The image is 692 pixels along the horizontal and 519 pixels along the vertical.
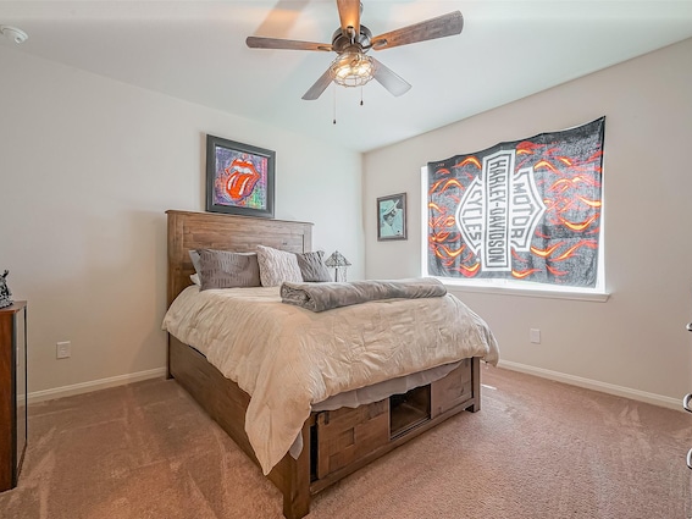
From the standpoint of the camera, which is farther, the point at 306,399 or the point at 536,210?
the point at 536,210

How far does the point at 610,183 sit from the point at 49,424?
433 centimetres

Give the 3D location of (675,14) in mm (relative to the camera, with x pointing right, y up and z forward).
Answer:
(2029, 1510, 1953)

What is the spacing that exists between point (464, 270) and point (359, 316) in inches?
88.6

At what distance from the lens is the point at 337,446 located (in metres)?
1.43

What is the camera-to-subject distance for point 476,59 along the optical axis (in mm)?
2383

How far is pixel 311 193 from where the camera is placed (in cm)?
399

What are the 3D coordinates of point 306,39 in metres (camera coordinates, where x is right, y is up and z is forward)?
(-0.27, 1.52, 2.19)

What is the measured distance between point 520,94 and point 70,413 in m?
4.39

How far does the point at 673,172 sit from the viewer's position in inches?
88.4

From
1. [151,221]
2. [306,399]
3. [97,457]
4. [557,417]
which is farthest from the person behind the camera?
[151,221]

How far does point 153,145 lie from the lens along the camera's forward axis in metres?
2.84

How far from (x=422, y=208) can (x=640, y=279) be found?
211cm

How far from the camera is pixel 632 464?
5.25 ft

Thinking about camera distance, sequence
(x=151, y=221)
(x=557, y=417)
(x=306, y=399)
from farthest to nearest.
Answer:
(x=151, y=221)
(x=557, y=417)
(x=306, y=399)

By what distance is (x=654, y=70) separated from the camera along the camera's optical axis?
232 cm

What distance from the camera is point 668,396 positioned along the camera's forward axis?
223cm

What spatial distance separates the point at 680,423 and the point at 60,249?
4445mm

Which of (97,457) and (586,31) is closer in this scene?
(97,457)

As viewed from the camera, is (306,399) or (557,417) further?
(557,417)

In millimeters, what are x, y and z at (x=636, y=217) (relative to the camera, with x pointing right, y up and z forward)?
(2195, 313, 2397)

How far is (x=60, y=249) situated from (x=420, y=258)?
344 centimetres

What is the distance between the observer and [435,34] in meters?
1.71
